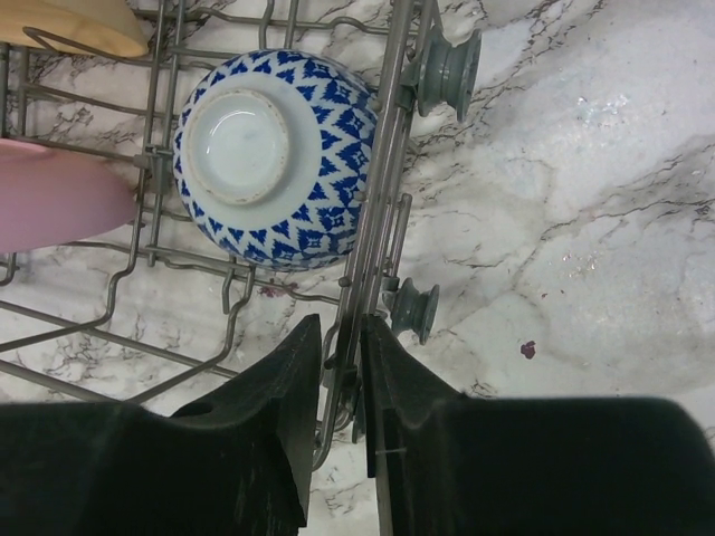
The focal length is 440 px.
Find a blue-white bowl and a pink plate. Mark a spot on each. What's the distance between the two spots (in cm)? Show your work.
Blue-white bowl: pixel (276, 128), depth ≈ 18.0 cm
Pink plate: pixel (60, 195), depth ≈ 19.1 cm
Offset across the image ≈ 10.1 cm
Depth offset = 19.1 - 18.0 = 1.1 cm
Distance = √(offset across the image² + depth offset²) = √(10.1² + 1.1²) = 10.2 cm
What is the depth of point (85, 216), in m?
0.199
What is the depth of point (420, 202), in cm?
23.7
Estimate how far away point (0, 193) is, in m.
0.171
